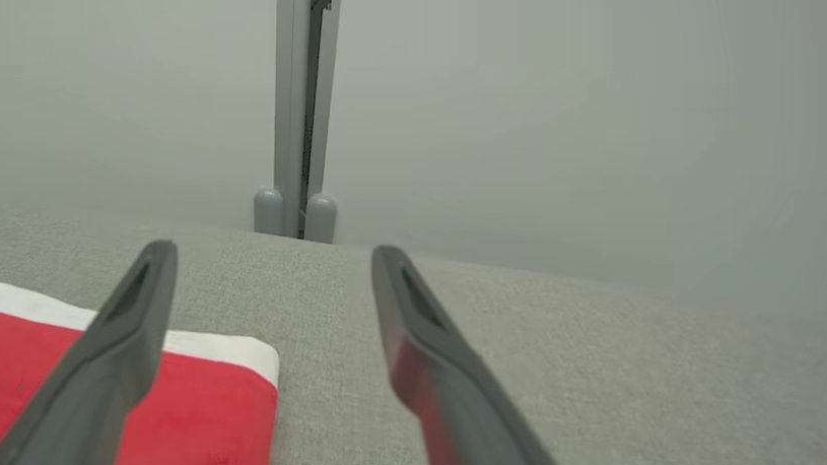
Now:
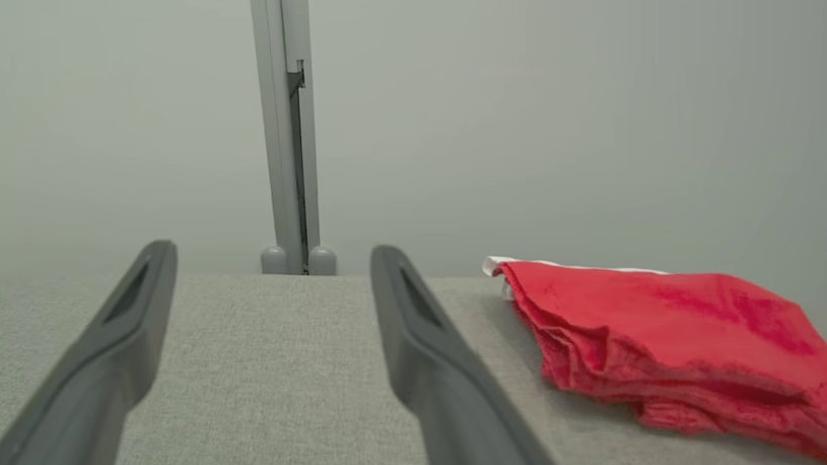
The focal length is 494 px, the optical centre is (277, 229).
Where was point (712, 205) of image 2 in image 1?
[761, 205]
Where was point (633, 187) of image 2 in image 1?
[682, 174]
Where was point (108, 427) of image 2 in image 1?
on the gripper
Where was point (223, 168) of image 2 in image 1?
[223, 92]
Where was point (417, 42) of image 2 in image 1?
out of view
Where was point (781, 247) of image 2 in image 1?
[819, 258]
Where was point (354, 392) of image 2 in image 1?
[365, 426]
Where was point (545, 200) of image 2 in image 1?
[581, 175]
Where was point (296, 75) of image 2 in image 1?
out of view
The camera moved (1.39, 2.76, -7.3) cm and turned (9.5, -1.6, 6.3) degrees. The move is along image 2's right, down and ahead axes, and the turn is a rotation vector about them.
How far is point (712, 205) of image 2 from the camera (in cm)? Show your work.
In image 1: (761, 205)
Lens distortion: too large to triangulate
Estimated depth ≈ 56.5 cm
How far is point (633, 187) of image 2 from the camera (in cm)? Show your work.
In image 1: (682, 174)
Lens distortion: too large to triangulate
Estimated depth ≈ 57.5 cm
